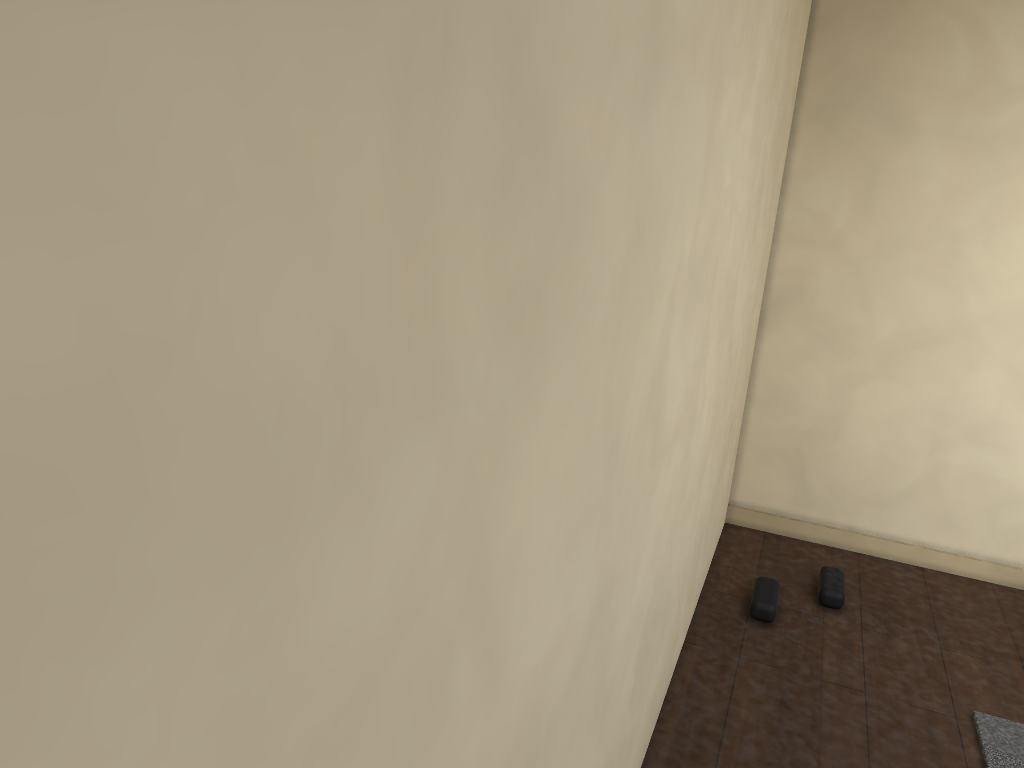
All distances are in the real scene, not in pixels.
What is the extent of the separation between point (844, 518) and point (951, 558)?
1.560 feet

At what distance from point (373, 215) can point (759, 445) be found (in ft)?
12.05

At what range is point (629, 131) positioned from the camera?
0.94m

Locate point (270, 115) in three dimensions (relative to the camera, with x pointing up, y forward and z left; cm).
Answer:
(12.0, 35.7, 10.8)

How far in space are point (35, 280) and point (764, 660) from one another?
298.4cm

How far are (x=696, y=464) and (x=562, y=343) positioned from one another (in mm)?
1543

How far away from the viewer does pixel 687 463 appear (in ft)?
6.80

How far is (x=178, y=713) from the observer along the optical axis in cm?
36.9

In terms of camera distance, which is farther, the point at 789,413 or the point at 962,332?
the point at 789,413

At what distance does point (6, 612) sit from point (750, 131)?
213.3 centimetres

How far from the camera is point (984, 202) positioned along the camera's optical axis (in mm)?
3307

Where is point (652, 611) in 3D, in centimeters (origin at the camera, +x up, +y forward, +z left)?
(-55.0, 192.6, -34.0)

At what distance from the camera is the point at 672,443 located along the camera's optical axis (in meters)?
1.75

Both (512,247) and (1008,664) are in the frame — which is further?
(1008,664)

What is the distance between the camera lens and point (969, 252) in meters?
3.37

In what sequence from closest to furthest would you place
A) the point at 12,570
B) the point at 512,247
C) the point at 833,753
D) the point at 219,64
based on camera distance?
1. the point at 12,570
2. the point at 219,64
3. the point at 512,247
4. the point at 833,753

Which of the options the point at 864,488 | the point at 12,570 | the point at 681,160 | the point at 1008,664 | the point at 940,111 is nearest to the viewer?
the point at 12,570

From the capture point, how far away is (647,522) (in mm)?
1606

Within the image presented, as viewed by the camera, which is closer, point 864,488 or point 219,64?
point 219,64

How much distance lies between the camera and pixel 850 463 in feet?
12.24

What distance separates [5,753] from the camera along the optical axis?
285mm

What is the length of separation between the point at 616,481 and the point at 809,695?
74.60 inches

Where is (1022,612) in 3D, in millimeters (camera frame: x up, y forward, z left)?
(-960, 3349, -2145)
